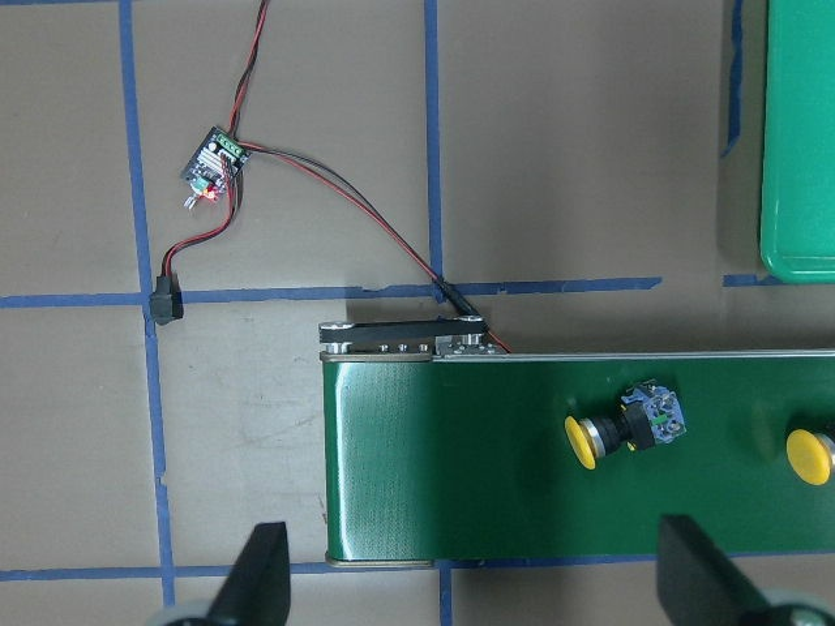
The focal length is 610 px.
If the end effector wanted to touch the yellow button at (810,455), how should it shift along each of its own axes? right: 26.3 cm, down: 7.3 cm, forward: 26.4 cm
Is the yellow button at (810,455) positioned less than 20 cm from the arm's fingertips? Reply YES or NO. NO
